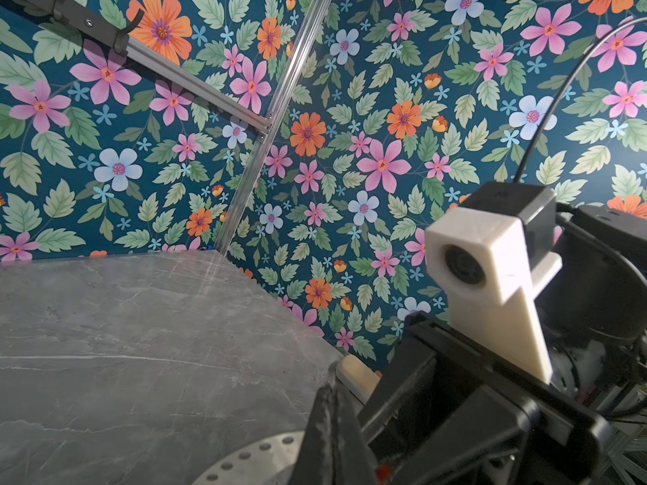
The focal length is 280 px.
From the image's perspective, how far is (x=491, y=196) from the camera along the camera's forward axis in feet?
0.38

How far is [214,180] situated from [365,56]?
52.6 cm

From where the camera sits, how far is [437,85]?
2.193 feet

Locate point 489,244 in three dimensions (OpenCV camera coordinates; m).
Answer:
(0.061, 0.001, 0.099)

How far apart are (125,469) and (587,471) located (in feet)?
1.38

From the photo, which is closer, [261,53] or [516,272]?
[516,272]

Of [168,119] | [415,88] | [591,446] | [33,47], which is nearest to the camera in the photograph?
[591,446]

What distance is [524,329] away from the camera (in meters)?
0.12

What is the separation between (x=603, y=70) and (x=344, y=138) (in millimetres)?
561

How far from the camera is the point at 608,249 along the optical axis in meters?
0.14

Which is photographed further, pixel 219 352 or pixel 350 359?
pixel 350 359

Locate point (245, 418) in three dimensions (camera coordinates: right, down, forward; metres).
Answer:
(-0.121, 0.260, 0.439)

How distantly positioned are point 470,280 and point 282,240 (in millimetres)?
777

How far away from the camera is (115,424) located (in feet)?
1.16

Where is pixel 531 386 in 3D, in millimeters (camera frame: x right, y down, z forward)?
(96, 62, 122)

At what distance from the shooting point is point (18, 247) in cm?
51.4

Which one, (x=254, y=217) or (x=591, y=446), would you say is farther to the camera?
(x=254, y=217)

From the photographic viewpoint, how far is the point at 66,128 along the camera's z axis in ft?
1.62

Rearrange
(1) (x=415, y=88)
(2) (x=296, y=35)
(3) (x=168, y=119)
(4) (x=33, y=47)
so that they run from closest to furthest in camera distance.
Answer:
(4) (x=33, y=47), (3) (x=168, y=119), (1) (x=415, y=88), (2) (x=296, y=35)

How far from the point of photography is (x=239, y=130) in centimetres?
79.3

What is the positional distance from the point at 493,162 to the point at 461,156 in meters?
0.07

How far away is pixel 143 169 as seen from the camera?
0.63 metres

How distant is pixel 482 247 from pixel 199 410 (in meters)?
0.46
